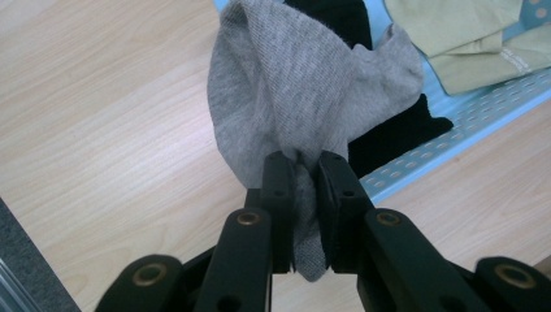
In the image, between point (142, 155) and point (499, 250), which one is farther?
point (499, 250)

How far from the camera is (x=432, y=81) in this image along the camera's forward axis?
292 millimetres

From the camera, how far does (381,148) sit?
10.21 inches

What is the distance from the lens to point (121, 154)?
0.271m

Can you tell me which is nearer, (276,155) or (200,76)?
(276,155)

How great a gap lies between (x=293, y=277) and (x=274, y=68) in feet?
0.830

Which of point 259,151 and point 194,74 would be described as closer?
point 259,151

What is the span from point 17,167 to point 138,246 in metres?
0.134

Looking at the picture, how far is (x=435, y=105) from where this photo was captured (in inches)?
11.53

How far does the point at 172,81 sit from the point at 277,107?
0.677 feet

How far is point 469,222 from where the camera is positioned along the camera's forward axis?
12.09 inches

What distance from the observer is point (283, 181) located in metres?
0.086

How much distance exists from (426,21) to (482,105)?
10.0 cm

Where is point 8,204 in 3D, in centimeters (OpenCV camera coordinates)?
(-25.3, 4.6, 26.6)

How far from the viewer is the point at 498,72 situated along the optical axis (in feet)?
0.886

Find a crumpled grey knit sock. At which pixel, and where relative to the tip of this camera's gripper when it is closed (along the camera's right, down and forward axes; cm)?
(306, 111), offset (0.1, -2.4, -1.2)

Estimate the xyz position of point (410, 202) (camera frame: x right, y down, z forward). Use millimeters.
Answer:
(143, 49, 299)

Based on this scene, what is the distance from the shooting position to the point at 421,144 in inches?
9.79
